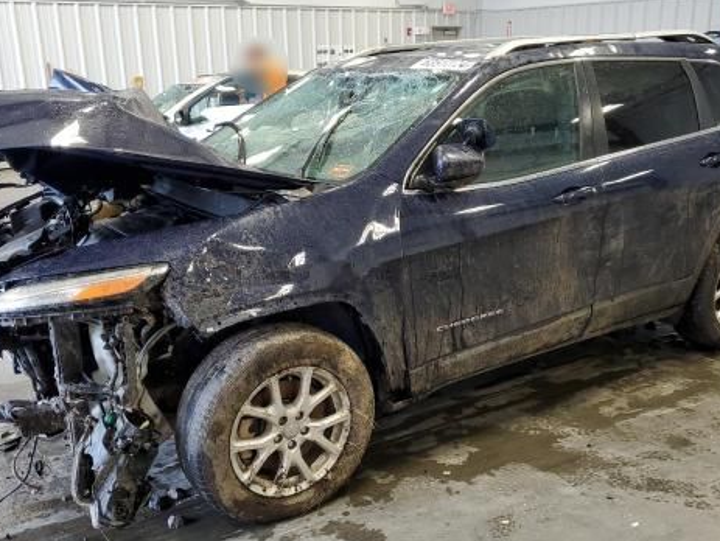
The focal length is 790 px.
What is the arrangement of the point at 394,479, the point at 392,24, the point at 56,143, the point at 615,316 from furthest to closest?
the point at 392,24
the point at 615,316
the point at 394,479
the point at 56,143

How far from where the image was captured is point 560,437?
3.38 meters

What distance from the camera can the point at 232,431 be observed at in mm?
2597

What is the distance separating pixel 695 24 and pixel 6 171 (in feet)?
50.0

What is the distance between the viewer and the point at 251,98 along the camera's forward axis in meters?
10.6

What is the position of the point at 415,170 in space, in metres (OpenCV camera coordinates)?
(0.21, -0.37, 2.96)

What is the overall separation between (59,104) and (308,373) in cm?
120

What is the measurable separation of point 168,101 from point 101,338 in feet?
29.2

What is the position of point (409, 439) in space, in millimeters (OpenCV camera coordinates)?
(216, 734, 3410)

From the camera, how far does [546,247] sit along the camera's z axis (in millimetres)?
3267

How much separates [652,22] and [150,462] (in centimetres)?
1593

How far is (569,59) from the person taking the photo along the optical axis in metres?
3.45

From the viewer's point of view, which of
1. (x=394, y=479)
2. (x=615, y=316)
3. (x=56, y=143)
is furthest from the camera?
(x=615, y=316)

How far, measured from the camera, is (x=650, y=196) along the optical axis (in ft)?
11.7

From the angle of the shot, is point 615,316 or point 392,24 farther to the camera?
point 392,24

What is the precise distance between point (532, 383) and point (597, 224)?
962 millimetres

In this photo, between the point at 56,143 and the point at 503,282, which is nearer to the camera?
the point at 56,143

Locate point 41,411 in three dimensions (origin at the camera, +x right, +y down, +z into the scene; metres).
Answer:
(-1.15, 0.51, 2.83)

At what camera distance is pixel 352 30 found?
17214 millimetres

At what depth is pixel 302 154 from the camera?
3.30 meters

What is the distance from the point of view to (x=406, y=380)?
119 inches

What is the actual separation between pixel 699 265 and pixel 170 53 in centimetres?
1256

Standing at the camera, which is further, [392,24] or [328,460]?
[392,24]
